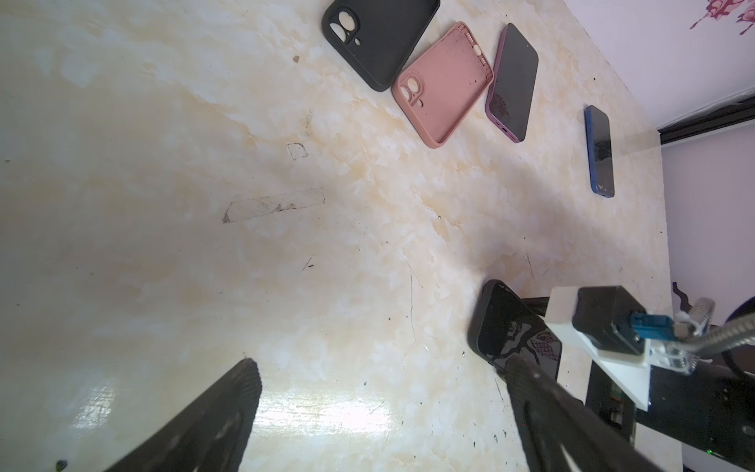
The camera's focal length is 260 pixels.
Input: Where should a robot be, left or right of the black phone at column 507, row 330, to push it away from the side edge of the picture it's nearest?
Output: right
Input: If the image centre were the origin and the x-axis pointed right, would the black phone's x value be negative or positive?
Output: positive
